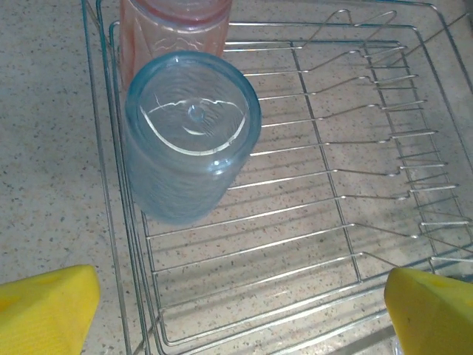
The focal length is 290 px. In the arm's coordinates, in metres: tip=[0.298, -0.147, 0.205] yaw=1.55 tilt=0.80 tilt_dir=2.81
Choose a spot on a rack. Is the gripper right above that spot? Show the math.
Rack: pixel (342, 197)
Where the gripper would land: (179, 266)
Gap right in the image: about 0.183 m
Gap up in the image: about 0.078 m
Image right, in the arm's axes = (cos(yaw), sin(yaw)) = (cos(1.55), sin(1.55)) = (0.021, 1.000)
Image up, in the arm's axes = (-sin(yaw), cos(yaw)) = (-1.000, 0.021)
Move = gap right * image right + gap up * image up = 0.183 * (0.021, 1.000) + 0.078 * (-1.000, 0.021) = (-0.074, 0.185) m
New position = tip + move = (0.298, -0.147) + (-0.074, 0.185) = (0.224, 0.038) m
Distance to move = sqrt((-0.074)^2 + 0.185^2) = 0.199 m
Lined up (within 0.02 m)? 0.199 >= 0.02, so no
